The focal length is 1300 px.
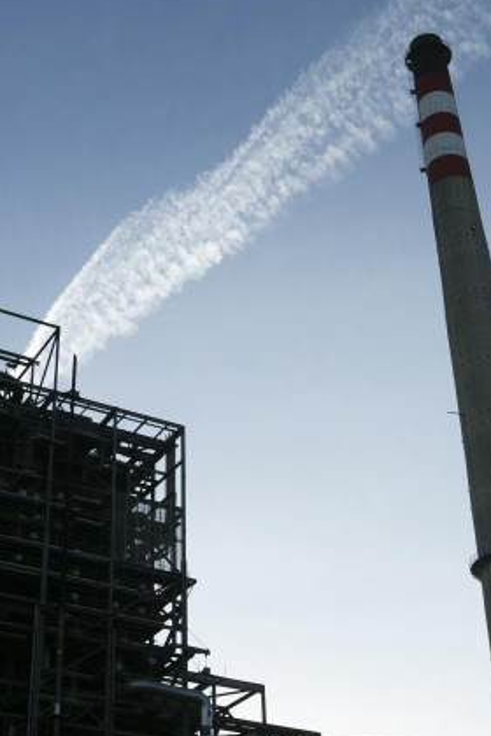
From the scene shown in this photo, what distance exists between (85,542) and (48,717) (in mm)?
8275

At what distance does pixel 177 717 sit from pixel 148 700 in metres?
1.52

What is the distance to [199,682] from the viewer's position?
45.6 meters

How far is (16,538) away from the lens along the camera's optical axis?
44.7 meters

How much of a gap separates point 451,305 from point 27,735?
2544 centimetres

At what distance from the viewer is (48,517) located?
44903 millimetres

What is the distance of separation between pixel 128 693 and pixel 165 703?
167 cm

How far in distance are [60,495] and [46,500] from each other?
184cm

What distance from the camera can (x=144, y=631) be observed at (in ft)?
154

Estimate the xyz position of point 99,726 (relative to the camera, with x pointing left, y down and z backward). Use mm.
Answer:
(4876, 11926, -43452)

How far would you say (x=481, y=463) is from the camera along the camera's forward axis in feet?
168

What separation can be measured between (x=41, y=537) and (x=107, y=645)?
5.10 meters

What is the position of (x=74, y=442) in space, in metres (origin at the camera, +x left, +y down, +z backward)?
(6.57, 2.88, -49.78)

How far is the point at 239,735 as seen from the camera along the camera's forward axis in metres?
44.9

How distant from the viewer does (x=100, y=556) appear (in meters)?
46.6

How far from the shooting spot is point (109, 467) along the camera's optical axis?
4990 cm

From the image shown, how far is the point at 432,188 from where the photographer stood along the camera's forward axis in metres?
57.7

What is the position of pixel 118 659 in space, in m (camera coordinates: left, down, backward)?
(4.51, 10.35, -46.26)
